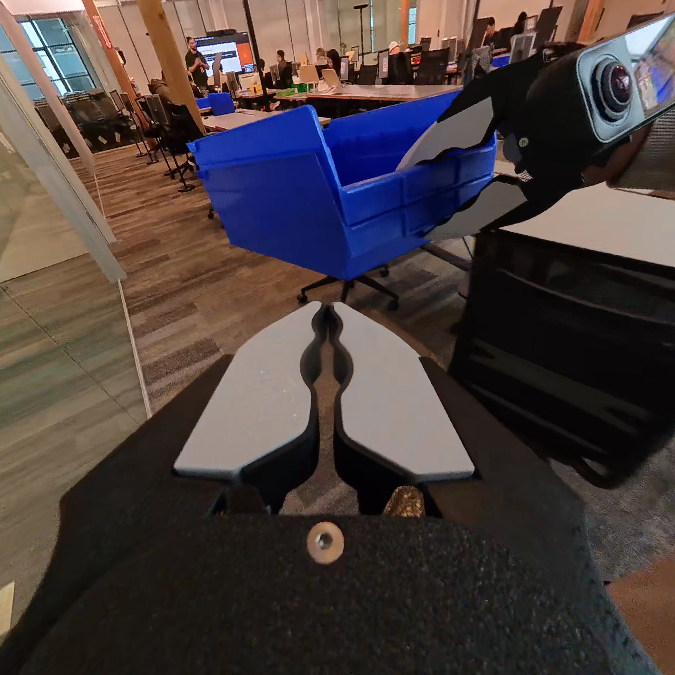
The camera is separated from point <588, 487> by 1.168 m.
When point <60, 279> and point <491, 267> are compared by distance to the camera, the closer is point <491, 267>.
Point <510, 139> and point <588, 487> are 1.395 m apart.
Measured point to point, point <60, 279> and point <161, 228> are 1.127 m apart.
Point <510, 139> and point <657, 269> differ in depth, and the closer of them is point <510, 139>.
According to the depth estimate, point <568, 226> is 0.602 m from the camera.
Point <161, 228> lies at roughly 3.476 m from the camera.
